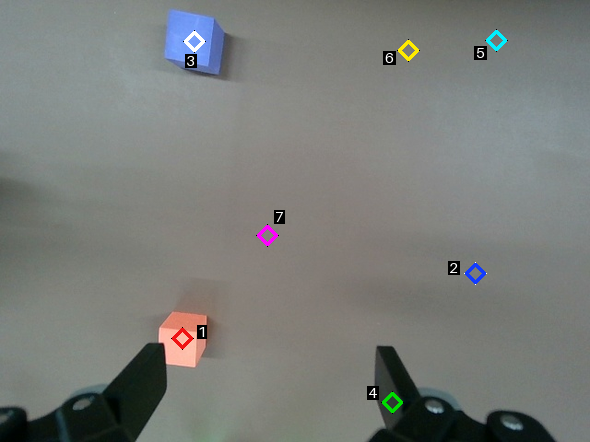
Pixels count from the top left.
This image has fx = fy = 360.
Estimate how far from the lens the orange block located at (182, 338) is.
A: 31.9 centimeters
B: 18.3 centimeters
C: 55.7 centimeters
C
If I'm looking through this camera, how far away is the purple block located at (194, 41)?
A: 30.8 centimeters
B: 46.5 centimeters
B
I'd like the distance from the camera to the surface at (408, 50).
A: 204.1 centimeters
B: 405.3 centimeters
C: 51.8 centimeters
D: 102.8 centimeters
C
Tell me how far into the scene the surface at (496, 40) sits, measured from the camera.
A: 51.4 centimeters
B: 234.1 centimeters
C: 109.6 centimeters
A
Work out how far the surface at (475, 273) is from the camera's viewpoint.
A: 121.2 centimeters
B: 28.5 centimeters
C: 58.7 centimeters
C
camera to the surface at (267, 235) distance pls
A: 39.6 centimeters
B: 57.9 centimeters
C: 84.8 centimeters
B
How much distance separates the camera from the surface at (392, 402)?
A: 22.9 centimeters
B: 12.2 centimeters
B
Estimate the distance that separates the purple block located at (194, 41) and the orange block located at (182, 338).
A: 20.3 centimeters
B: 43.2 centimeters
B
